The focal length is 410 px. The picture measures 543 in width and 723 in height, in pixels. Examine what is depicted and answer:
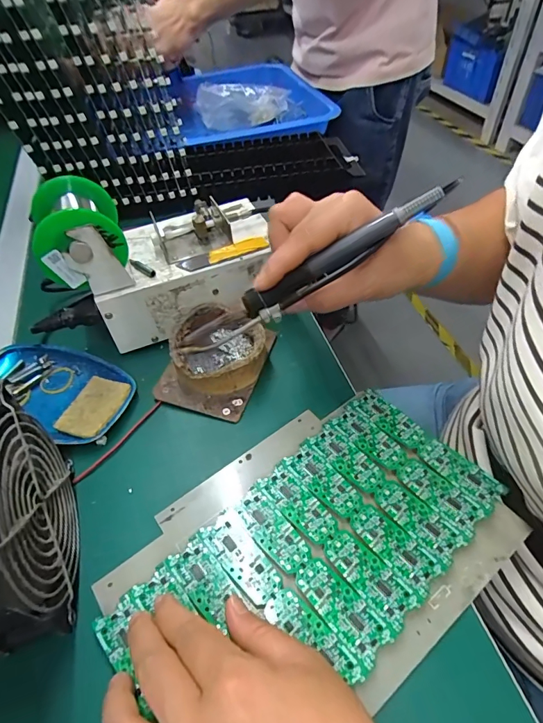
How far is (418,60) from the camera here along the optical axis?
72.8 cm

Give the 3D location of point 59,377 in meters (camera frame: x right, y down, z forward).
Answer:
(-0.198, 0.015, 0.386)

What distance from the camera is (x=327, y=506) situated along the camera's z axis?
290mm

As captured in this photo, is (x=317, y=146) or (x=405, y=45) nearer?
(x=317, y=146)

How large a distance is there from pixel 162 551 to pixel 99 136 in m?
0.463

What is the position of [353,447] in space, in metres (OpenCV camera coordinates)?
(0.063, 0.066, 0.319)

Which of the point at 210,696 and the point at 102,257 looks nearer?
the point at 210,696

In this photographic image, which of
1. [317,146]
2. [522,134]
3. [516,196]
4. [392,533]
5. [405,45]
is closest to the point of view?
[392,533]

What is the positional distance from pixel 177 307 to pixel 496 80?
269.6 centimetres

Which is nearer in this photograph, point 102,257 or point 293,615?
point 293,615

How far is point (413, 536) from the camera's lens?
0.898 ft

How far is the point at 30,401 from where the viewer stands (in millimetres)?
368

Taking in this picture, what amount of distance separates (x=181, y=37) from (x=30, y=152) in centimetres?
33.7

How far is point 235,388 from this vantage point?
1.191 ft

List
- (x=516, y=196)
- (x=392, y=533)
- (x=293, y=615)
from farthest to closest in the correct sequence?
1. (x=516, y=196)
2. (x=392, y=533)
3. (x=293, y=615)

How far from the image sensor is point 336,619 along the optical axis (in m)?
0.244

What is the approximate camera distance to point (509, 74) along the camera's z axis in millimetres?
2110

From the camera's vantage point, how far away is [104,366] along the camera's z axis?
38.4 centimetres

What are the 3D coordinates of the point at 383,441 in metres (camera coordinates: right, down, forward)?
(0.087, 0.062, 0.321)

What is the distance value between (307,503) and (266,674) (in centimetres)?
11.9

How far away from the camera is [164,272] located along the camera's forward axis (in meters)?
0.369

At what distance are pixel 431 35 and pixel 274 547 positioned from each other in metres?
0.866

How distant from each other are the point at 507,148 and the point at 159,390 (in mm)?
2607
